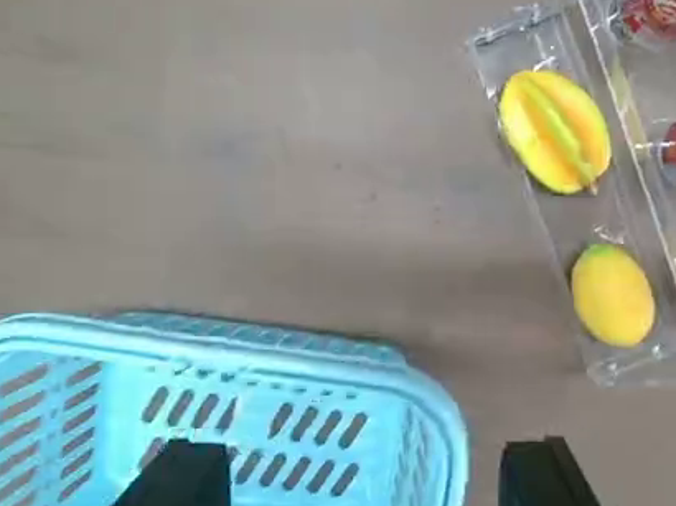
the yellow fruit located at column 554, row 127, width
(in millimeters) about 70 mm
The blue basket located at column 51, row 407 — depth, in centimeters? about 47.1 cm
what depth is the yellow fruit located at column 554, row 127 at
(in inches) about 18.5 in
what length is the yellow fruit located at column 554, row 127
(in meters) about 0.100 m
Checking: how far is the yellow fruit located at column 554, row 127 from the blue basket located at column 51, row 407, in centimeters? about 42.7 cm
